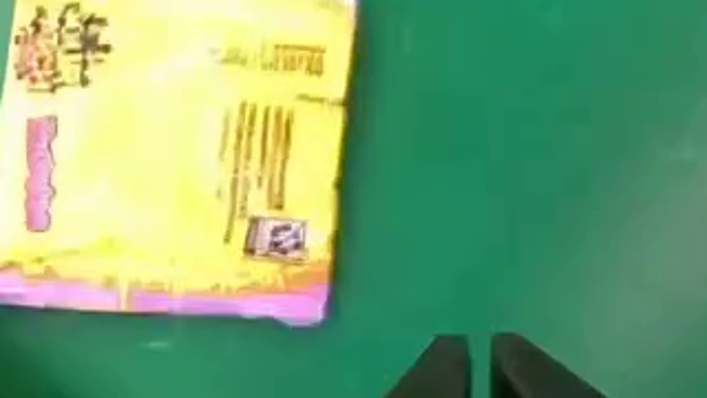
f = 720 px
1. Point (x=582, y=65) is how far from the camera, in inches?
The camera is 6.3 in from point (x=582, y=65).
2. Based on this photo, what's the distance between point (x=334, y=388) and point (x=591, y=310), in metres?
Straight line: 0.057 m.
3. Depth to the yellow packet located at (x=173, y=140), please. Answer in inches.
Depth: 6.4 in.
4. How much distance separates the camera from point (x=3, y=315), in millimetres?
Depth: 166 mm.
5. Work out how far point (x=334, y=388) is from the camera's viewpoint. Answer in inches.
Point (x=334, y=388) sits about 6.0 in away.
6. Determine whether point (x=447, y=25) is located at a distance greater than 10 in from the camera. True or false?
False
